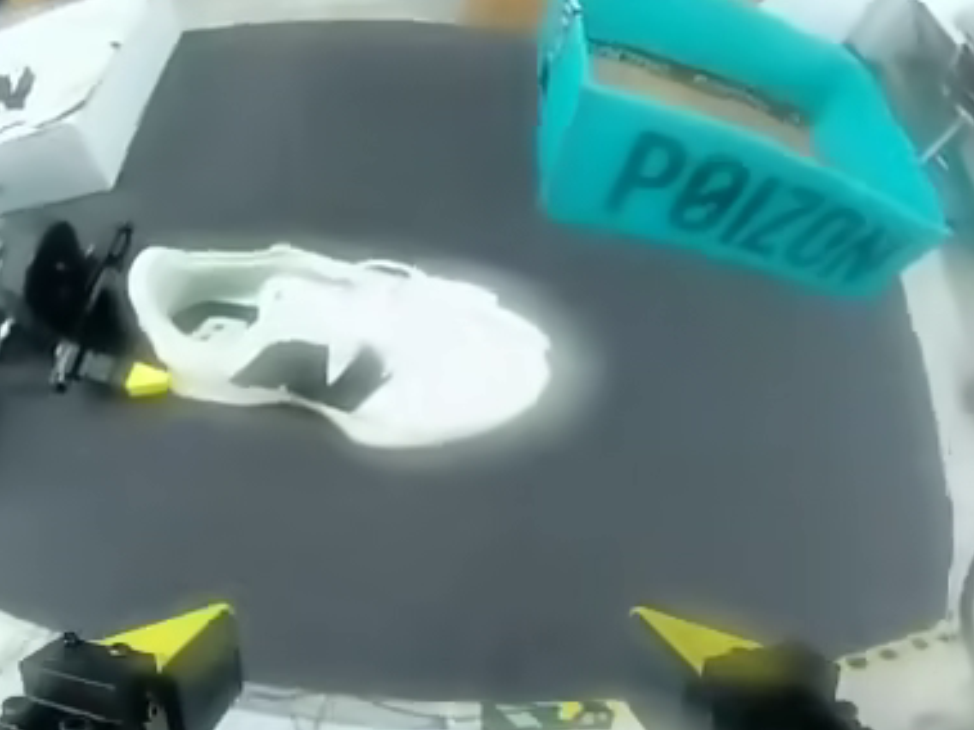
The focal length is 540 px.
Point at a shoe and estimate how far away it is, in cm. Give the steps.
Location: (412, 361)
Endpoints: (315, 410), (355, 263)
Apparent size = √((355 − 315)² + (410 − 263)²) = 152 px
Real size ≈ 10.2 cm
Distance = focal length × real size / apparent size = 540 × 10.2 / 152 = 36.2 cm
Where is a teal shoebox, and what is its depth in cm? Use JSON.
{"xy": [708, 129], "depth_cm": 32.3}
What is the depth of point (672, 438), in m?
0.409
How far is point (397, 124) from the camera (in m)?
0.486
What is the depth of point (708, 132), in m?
0.324
